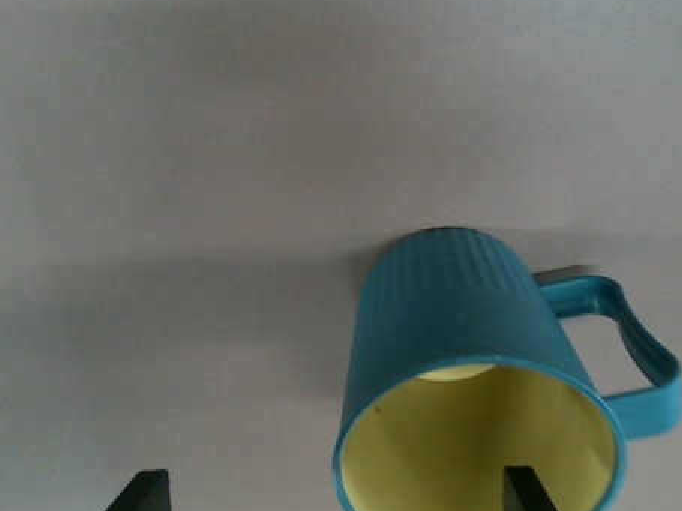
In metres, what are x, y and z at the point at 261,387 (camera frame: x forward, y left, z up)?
(0.268, 0.036, -0.061)

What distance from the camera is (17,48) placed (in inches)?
8.34

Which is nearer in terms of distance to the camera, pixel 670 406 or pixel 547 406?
pixel 670 406

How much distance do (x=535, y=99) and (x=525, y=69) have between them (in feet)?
0.038

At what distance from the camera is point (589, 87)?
202 millimetres

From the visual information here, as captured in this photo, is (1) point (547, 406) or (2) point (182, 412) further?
(2) point (182, 412)

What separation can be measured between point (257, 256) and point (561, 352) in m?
0.129

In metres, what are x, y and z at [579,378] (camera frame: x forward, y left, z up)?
(0.150, -0.063, -0.033)

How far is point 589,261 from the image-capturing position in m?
0.230

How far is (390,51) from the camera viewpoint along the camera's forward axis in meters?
0.203

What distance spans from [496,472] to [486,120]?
0.127m

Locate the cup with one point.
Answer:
[480, 408]

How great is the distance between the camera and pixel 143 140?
0.730ft

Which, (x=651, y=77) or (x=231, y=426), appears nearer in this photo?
(x=651, y=77)

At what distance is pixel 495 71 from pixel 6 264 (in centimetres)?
21.1

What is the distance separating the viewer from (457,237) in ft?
0.722

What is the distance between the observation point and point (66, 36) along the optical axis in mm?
209

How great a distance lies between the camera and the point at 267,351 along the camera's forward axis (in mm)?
259
